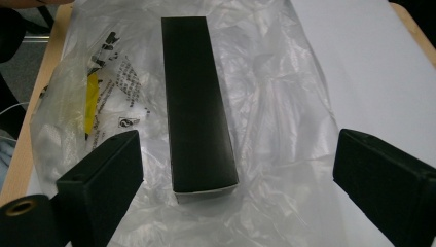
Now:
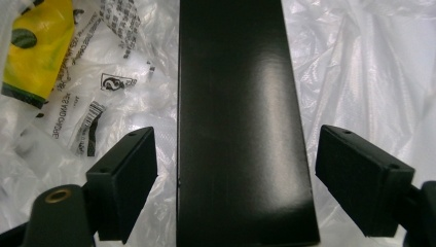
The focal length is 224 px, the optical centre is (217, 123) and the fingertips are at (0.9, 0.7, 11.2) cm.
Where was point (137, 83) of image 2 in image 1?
[140, 121]
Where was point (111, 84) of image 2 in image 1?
[124, 123]
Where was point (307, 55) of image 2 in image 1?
[243, 95]
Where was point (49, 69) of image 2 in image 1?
[88, 117]
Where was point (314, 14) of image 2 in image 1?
[244, 72]
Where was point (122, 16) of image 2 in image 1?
[130, 83]
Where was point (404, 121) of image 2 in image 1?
[297, 128]
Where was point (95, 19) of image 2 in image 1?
[110, 84]
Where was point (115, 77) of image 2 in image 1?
[127, 119]
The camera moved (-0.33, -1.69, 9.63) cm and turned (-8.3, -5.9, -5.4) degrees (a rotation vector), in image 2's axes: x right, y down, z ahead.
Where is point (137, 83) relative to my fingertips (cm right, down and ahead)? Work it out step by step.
In image 1: (140, 121)
Lens distortion: small
Without the rotation = (140, 121) rotated by (8.3, 5.9, 5.4) degrees = (166, 83)
Shift in x = 166 − 137 = 29 px
Pixels from centre = 166 − 217 = -51 px
Depth = (focal length × move right − pixels from centre × move ahead) / shift = (224 × (-0.33) − (-51) × 9.63) / 29 = (-73.92 − (-491.13)) / 29 = 417.21 / 29 = 14.4 cm
Right of the camera = (x − centre x) × depth / focal length = (137 − 217) × 14.4 / 224 = -5.1 cm
Down from the camera = (y − centre y) × depth / focal length = (83 − 123) × 14.4 / 224 = -2.6 cm
Offset = (right, down, depth) − fingertips = (-5.1, -2.6, 14.4) − (0.9, 0.7, 11.2) = (-6.0, -3.3, 3.2) cm
Would the fingertips close on that exact spot? no
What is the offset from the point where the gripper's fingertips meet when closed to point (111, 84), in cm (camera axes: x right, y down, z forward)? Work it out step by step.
In image 1: (124, 123)
Lens distortion: small
Without the rotation = (124, 123) rotated by (8.3, 5.9, 5.4) degrees = (151, 83)
Shift in x = 151 − 111 = 40 px
Pixels from centre = 151 − 217 = -66 px
Depth = (focal length × move right − pixels from centre × move ahead) / shift = (224 × (-0.33) − (-66) × 9.63) / 40 = (-73.92 − (-635.58)) / 40 = 561.66 / 40 = 14.0 cm
Right of the camera = (x − centre x) × depth / focal length = (111 − 217) × 14.0 / 224 = -6.6 cm
Down from the camera = (y − centre y) × depth / focal length = (84 − 123) × 14.0 / 224 = -2.4 cm
Offset = (right, down, depth) − fingertips = (-6.6, -2.4, 14.0) − (0.9, 0.7, 11.2) = (-7.5, -3.1, 2.8) cm
Would the fingertips close on that exact spot? no
